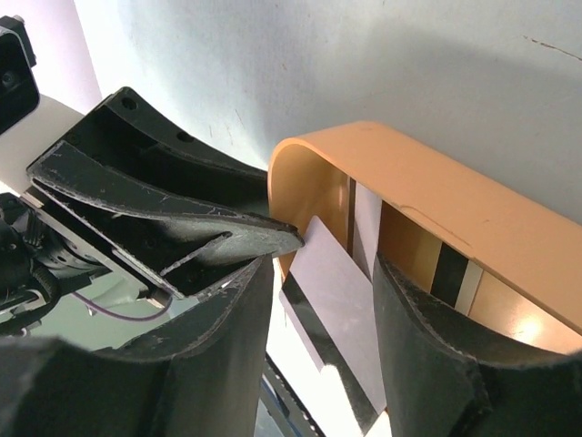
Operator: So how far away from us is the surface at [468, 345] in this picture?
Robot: 2.6 inches.
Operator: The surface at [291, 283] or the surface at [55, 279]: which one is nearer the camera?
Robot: The surface at [291, 283].
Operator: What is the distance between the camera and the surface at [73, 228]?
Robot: 8.0 inches.
